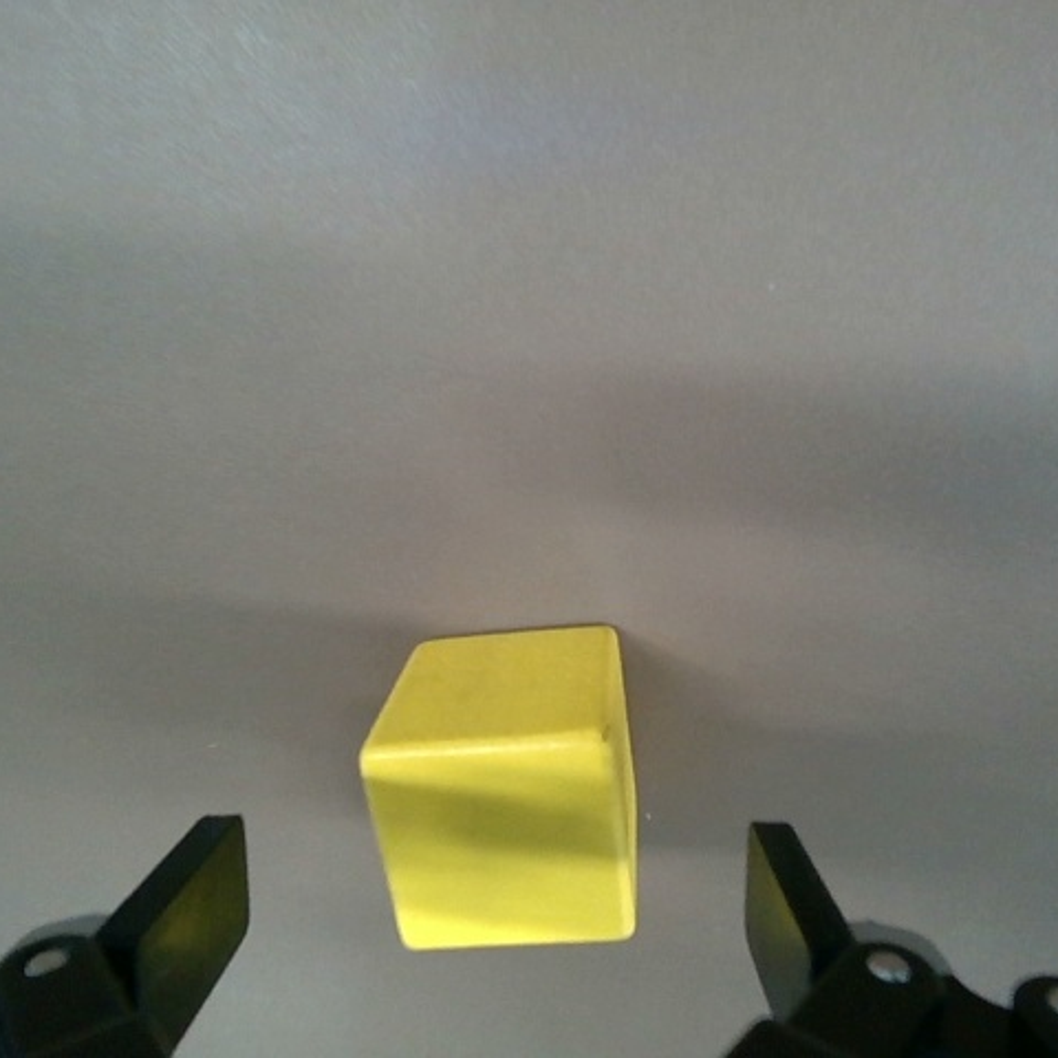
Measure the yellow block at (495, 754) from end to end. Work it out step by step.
Actual size ~ 6.5 cm
Opposite edges: (486, 636), (510, 944)
Apparent size = sqrt((510 - 486)**2 + (944 - 636)**2) = 309 px
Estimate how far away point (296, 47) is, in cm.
16.7
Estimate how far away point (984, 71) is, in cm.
16.0
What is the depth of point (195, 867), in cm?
13.0
